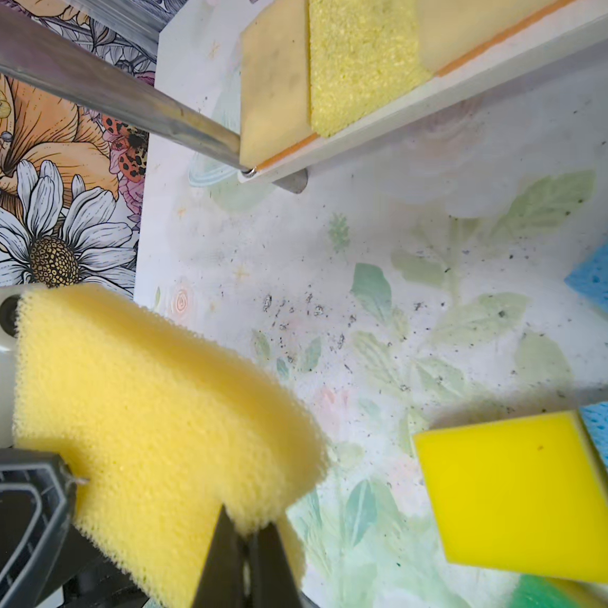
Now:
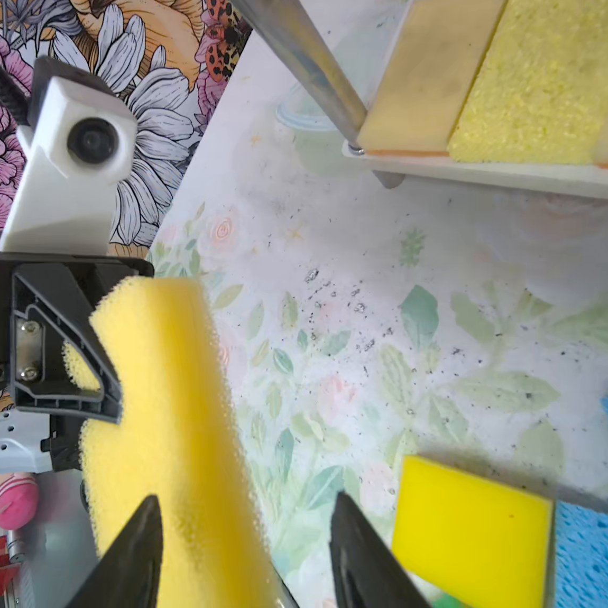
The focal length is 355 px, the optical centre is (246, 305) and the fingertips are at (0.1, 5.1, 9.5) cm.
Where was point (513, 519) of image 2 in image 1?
[543, 450]
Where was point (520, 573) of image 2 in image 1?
[581, 510]
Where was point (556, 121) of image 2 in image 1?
[384, 59]
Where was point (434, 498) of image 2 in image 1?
[460, 469]
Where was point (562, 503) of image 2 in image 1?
[585, 407]
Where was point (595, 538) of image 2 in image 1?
out of view
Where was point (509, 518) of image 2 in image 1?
[539, 451]
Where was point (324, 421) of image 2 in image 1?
[332, 440]
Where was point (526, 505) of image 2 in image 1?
[549, 428]
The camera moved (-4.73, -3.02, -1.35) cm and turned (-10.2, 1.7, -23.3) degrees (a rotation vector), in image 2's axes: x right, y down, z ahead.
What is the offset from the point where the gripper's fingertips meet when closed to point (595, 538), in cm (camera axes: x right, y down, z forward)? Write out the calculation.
Match in image 1: out of view, so can't triangulate
Depth by eye ≈ 19.8 cm
Right of the camera ≈ 19.6 cm
Down from the camera ≈ 12.1 cm
Offset = (right, down, depth) - fingertips = (19.6, 12.1, 19.8) - (0.1, 5.1, 9.5) = (19.5, 7.0, 10.3) cm
Between the fingers? no
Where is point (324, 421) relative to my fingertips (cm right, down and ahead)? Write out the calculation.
Match in image 1: (332, 440)
Lens distortion: small, but non-square pixels can throw off triangulation
Depth by eye ≈ 34.4 cm
Right of the camera ≈ 7.6 cm
Down from the camera ≈ 10.5 cm
Offset = (right, down, depth) - fingertips = (7.6, 10.5, 34.4) - (0.1, 5.1, 9.5) = (7.5, 5.4, 24.9) cm
Between the fingers? no
